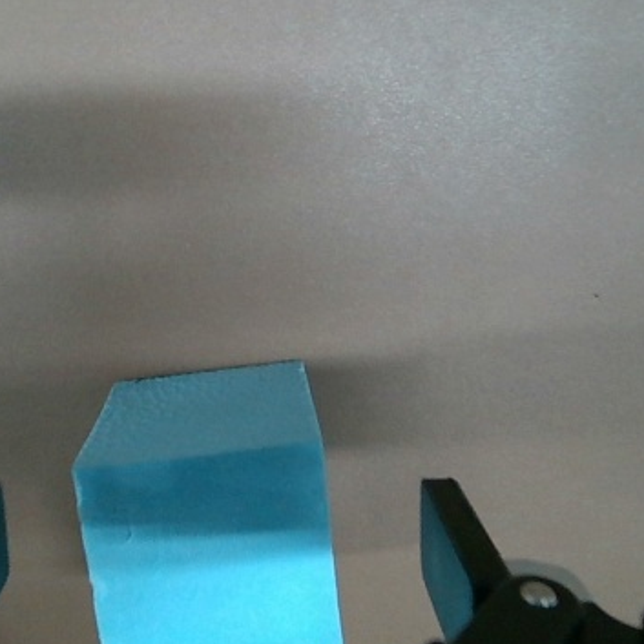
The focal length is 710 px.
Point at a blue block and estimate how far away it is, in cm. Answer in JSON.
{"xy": [203, 466], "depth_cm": 16.2}
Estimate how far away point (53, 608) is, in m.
0.232
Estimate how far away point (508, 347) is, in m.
0.221
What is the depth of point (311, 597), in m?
0.166
